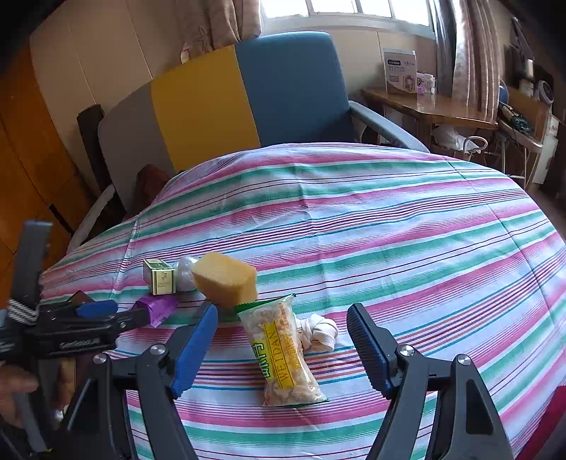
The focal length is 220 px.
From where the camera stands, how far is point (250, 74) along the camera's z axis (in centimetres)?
60.6

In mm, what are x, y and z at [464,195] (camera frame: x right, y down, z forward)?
(324, -92, 276)

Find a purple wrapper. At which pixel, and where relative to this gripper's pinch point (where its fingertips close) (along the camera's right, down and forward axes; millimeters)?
(157,307), offset (-147, 35, 91)

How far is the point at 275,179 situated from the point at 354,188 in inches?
5.07

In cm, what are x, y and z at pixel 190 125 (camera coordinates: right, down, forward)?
(-35.7, -47.4, 69.9)

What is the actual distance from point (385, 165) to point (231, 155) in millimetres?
288

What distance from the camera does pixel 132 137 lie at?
695mm

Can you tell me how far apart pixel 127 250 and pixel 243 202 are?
0.259 meters

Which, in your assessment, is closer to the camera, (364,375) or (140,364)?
(140,364)

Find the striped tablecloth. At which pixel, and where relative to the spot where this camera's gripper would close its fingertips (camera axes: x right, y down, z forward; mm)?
(388,219), offset (150, -75, 148)

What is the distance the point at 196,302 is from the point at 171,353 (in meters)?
0.194

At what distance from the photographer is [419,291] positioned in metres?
0.204

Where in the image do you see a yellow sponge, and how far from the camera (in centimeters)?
(226, 279), 20.3 centimeters

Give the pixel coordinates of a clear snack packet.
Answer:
(283, 350)

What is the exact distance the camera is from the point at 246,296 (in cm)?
21.5

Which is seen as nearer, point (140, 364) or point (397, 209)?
point (140, 364)

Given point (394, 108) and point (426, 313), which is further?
point (394, 108)

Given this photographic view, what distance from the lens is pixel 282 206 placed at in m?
0.326

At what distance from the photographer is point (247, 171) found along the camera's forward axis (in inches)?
13.42

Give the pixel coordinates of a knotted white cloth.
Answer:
[318, 332]

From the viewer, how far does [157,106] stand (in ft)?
2.087

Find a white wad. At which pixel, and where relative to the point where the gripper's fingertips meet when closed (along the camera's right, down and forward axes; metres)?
(185, 272), offset (-0.115, -0.006, 0.110)

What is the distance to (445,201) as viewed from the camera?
0.275m
